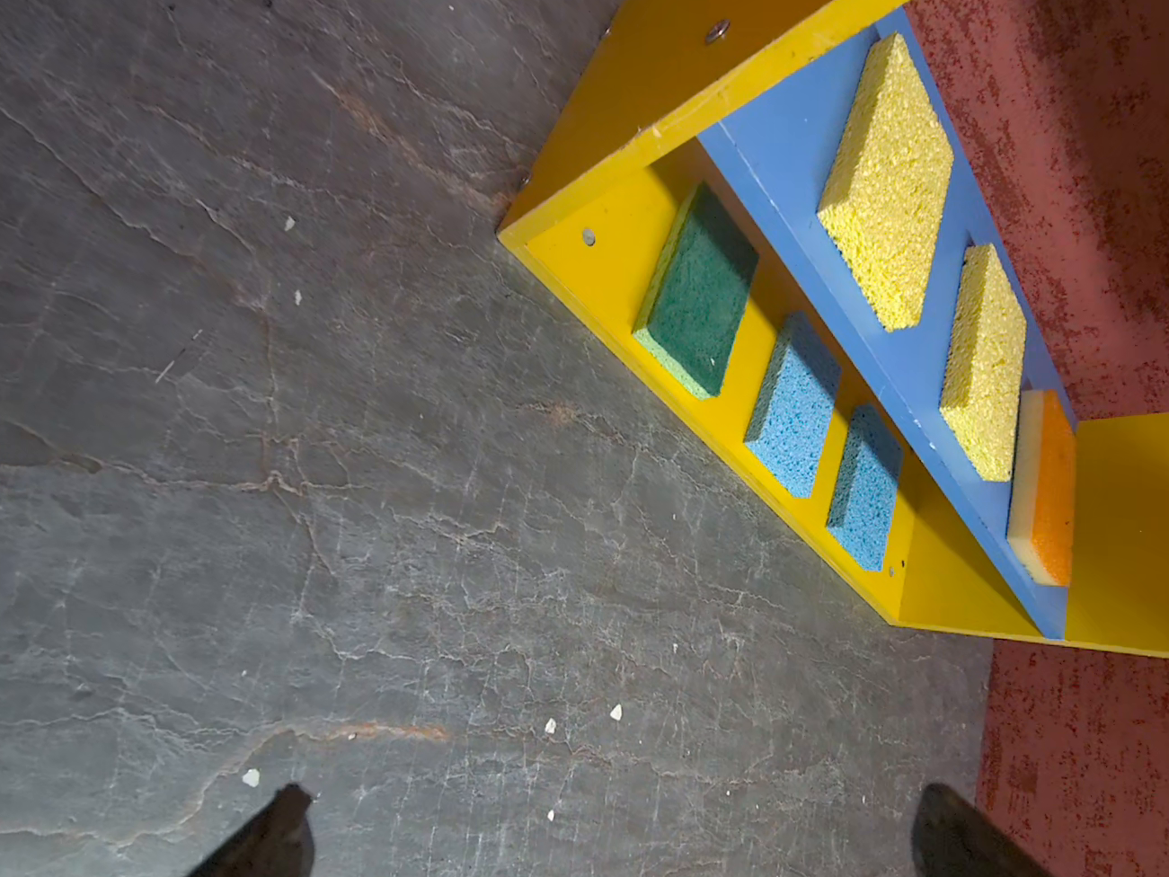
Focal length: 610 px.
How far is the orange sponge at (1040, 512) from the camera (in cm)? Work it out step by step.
Actual span ≈ 12.8 cm
Edges: (1038, 582), (1044, 391)
Span in the image = √((1044 − 1038)² + (582 − 391)²) = 191 px
Distance from the camera = focal length × actual span / span in the image = 610 × 12.8 / 191 = 40.9 cm
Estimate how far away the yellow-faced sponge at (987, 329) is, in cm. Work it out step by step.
Actual span ≈ 13.1 cm
Edges: (973, 464), (996, 250)
Span in the image = √((996 − 973)² + (464 − 250)²) = 215 px
Distance from the camera = focal length × actual span / span in the image = 610 × 13.1 / 215 = 37.2 cm
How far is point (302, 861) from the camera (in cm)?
9.2
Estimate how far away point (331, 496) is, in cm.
26.3
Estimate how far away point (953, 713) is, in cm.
69.9
